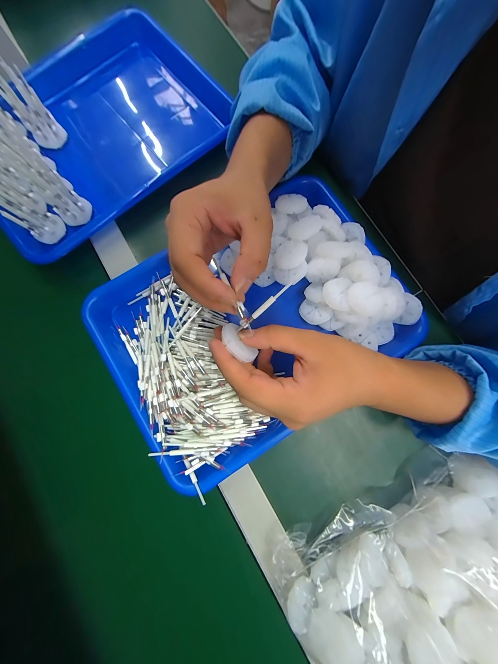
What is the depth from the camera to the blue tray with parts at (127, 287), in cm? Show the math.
Edge pixels: (112, 378), (350, 214)
True size across the view ≈ 33.3 cm
Size in the image = √((350 - 112)² + (378 - 214)²) = 289 px
Focal length ≈ 230 px
Distance from the camera = focal length · true size / size in the image = 230 · 33.3 / 289 = 26.5 cm
